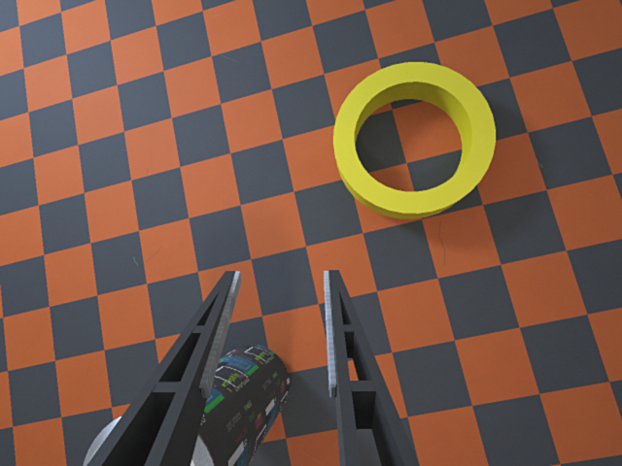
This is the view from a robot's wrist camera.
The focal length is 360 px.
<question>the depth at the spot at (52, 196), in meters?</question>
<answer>Approximately 0.296 m</answer>
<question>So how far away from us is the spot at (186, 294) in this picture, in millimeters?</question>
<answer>Approximately 270 mm</answer>
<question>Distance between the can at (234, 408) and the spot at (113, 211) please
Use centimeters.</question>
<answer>Approximately 20.3 cm</answer>
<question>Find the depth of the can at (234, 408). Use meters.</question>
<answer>Approximately 0.158 m</answer>
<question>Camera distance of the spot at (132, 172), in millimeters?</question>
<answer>Approximately 289 mm</answer>
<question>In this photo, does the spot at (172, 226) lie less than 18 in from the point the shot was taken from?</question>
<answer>Yes</answer>
